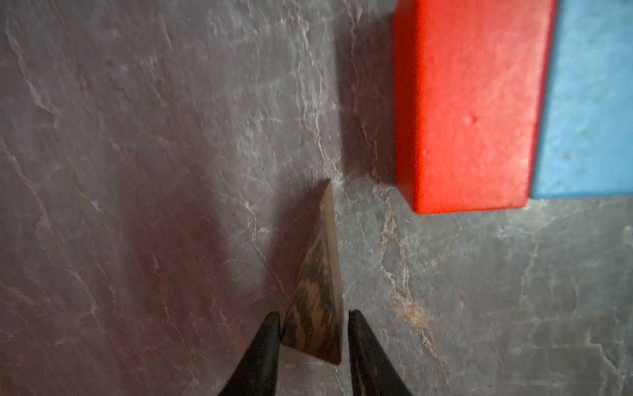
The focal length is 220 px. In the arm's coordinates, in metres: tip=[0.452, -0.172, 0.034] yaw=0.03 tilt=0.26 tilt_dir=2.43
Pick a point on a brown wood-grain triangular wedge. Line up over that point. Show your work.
Brown wood-grain triangular wedge: at (313, 323)
Going straight down, the gripper lands at: (314, 322)
Offset right in the image ≈ 0.001 m
Offset up in the image ≈ 0.010 m
Image right, in the arm's axes = (cos(yaw), sin(yaw)) = (cos(0.03), sin(0.03)) = (1.000, 0.030)
Image up, in the arm's axes = (-sin(yaw), cos(yaw)) = (-0.030, 1.000)
Move = offset right × image right + offset up × image up = 0.001 × (1.000, 0.030) + 0.010 × (-0.030, 1.000) = (0.001, 0.010) m
New position = tip + move = (0.452, -0.172) + (0.001, 0.010) = (0.453, -0.162) m
Length of the move = √(0.001² + 0.010²) = 0.010 m
Lined up before moving (within 0.02 m)? 0.010 < 0.02, so yes
